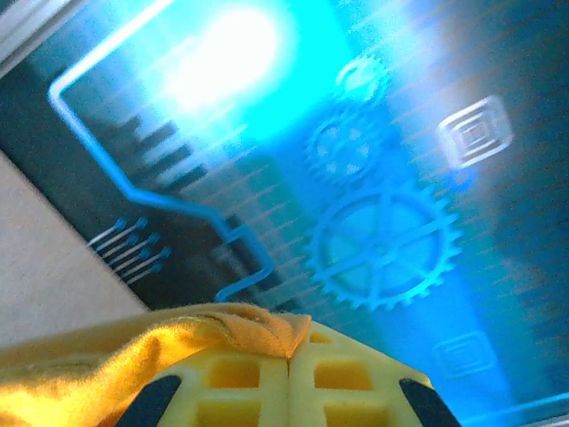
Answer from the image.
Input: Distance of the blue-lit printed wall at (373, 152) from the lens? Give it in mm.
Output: approx. 572 mm
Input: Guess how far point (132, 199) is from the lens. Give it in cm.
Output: approx. 63.6 cm
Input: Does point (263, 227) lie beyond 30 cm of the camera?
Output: yes
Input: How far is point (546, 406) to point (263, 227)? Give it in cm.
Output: approx. 79.0 cm
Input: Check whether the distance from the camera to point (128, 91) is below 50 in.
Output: yes
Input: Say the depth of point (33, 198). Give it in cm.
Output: approx. 61.6 cm
